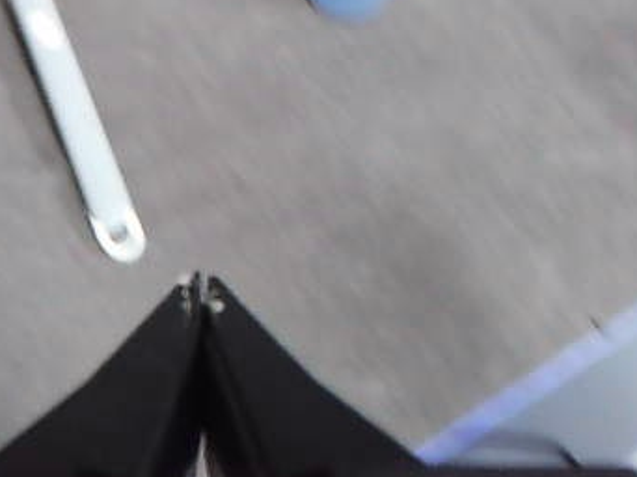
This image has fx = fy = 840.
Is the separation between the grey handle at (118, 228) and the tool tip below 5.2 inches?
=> No.
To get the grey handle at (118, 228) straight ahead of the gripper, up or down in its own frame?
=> Down.
